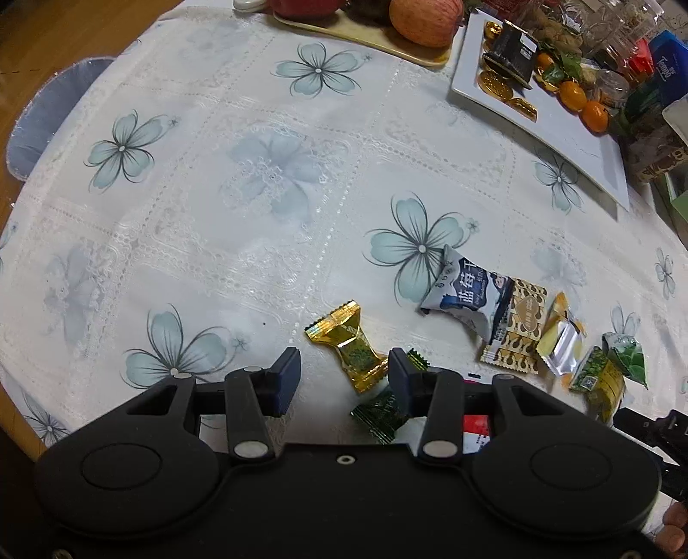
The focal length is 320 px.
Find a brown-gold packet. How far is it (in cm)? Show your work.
Position in the image: (338, 330)
Endpoints: (329, 314), (373, 384)
Apparent size = sqrt((373 - 329)^2 + (384 - 314)^2) = 83 px
Physical size ≈ 5.0 cm
Distance from the camera = focal length * physical size / apparent size = 320 * 5.0 / 83 = 19.3 cm
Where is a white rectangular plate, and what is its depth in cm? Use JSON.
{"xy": [596, 156], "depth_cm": 27.8}
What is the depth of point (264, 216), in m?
0.203
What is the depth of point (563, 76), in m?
0.268
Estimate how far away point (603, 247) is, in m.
0.253
